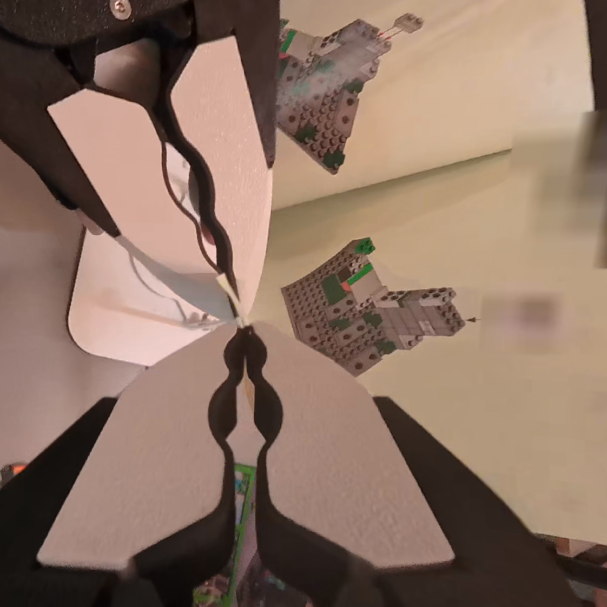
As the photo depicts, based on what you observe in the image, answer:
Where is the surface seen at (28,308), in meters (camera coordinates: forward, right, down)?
(0.336, -0.229, 0.007)

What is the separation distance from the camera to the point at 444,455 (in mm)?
83

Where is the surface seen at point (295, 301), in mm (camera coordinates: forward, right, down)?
(279, -8, 3)

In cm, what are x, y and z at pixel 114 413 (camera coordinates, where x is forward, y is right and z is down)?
(8.4, -4.0, 2.4)

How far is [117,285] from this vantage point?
0.390 meters

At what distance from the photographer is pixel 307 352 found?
112 millimetres

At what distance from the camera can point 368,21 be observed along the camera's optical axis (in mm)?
247

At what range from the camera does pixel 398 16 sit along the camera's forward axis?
9.59 inches

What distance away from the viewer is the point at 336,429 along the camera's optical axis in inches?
3.40

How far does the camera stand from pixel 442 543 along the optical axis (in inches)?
2.58

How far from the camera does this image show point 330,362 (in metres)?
0.109

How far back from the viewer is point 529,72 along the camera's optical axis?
229 mm
